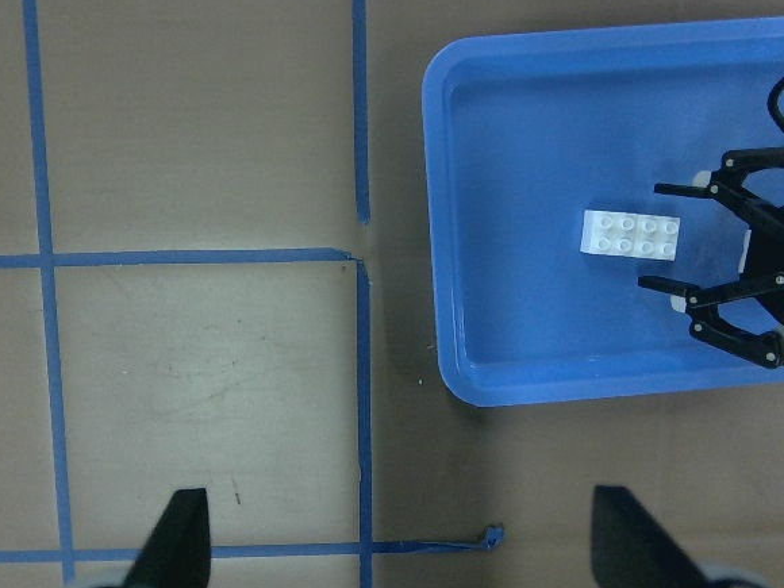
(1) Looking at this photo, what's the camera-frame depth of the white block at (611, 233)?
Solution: Around 46.5 cm.
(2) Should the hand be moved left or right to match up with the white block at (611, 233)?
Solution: Right.
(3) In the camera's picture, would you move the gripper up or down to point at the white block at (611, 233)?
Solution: Up.
